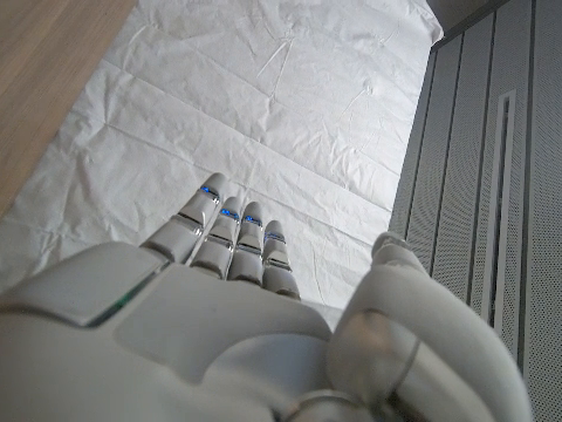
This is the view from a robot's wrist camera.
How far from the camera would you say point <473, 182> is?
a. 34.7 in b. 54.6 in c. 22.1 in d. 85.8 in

b

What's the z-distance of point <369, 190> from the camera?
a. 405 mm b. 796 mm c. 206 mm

b

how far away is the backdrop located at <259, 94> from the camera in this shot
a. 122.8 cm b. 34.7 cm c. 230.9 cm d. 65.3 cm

d

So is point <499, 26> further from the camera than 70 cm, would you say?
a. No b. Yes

b

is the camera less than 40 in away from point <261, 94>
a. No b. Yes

b

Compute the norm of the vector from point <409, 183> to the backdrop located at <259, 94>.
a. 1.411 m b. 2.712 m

a

